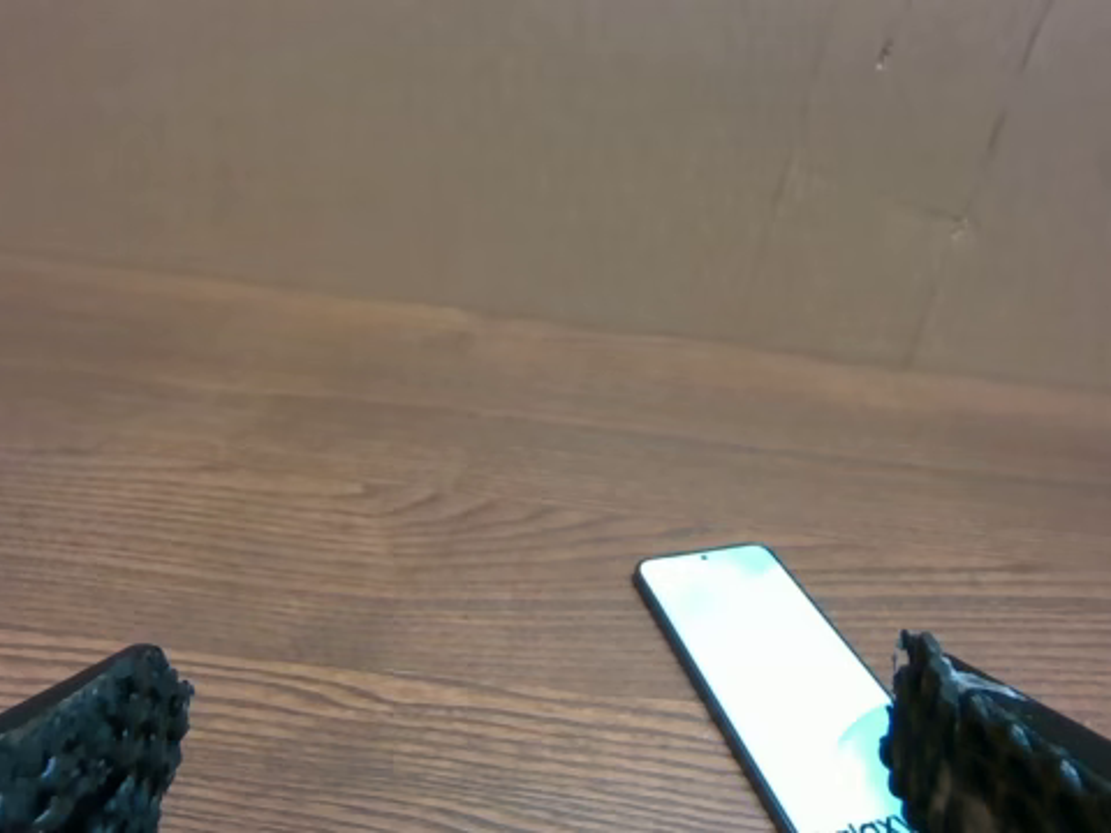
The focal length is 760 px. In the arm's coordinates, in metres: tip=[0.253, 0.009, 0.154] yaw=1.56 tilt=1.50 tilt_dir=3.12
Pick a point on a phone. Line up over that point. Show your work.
Phone: at (797, 697)
Where the gripper would land: below the image
Error right in the image ≈ 0.125 m
Error up in the image ≈ 0.137 m
Image right, in the arm's axes = (cos(yaw), sin(yaw)) = (cos(1.56), sin(1.56)) = (0.011, 1.000)
Image up, in the arm's axes = (-sin(yaw), cos(yaw)) = (-1.000, 0.011)
Move = error right × image right + error up × image up = 0.125 × (0.011, 1.000) + 0.137 × (-1.000, 0.011) = (-0.136, 0.127) m
New position = tip + move = (0.253, 0.009) + (-0.136, 0.127) = (0.117, 0.136) m
Length of the move = √((-0.136)² + 0.127²) = 0.186 m
Already lined up (within 0.02 m)? 0.186 ≥ 0.02, so no
